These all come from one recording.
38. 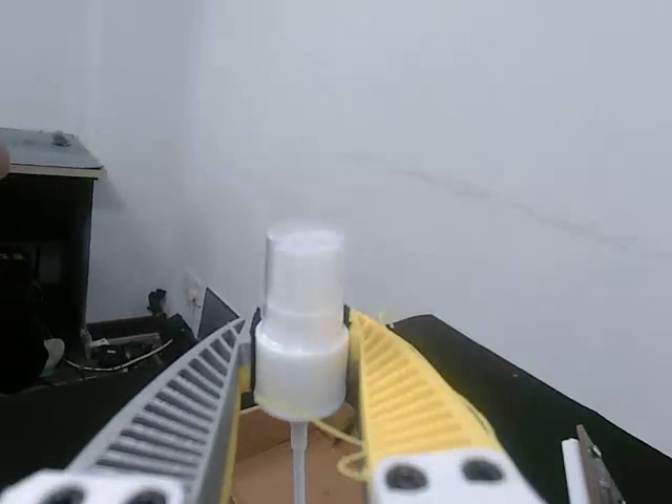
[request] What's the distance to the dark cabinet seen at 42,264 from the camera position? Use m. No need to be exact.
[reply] 1.7
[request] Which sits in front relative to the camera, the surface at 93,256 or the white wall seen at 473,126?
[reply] white wall seen at 473,126
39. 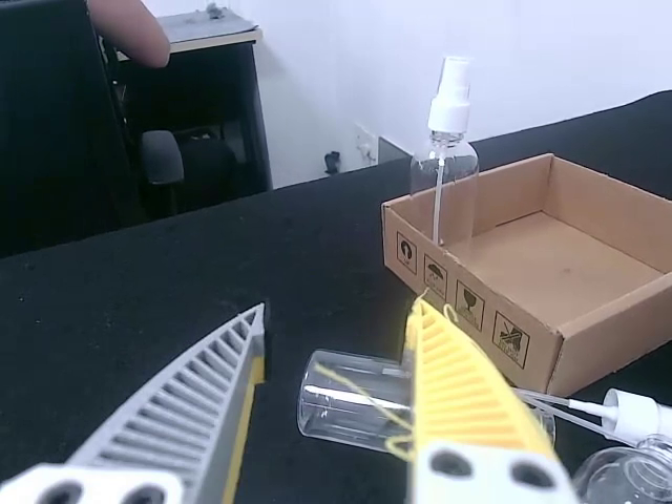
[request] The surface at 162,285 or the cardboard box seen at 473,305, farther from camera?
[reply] surface at 162,285
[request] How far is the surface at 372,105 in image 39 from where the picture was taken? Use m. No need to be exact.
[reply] 1.5
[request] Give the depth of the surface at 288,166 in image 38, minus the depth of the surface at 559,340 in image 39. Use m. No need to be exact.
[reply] 0.9
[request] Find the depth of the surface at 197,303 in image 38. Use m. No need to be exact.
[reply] 1.6
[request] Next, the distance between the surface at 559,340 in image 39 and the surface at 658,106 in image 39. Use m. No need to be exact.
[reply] 0.6
